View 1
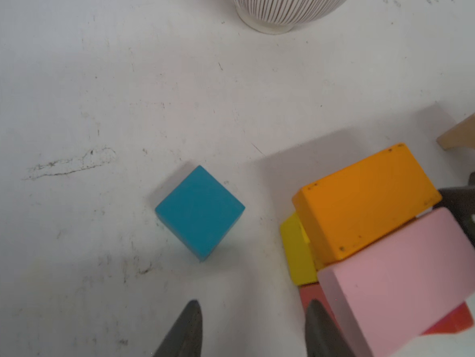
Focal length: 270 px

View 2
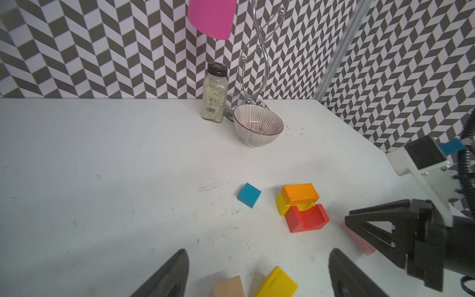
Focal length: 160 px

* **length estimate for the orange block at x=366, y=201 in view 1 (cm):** 6.0
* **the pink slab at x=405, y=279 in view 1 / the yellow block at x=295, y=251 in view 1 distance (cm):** 4.4
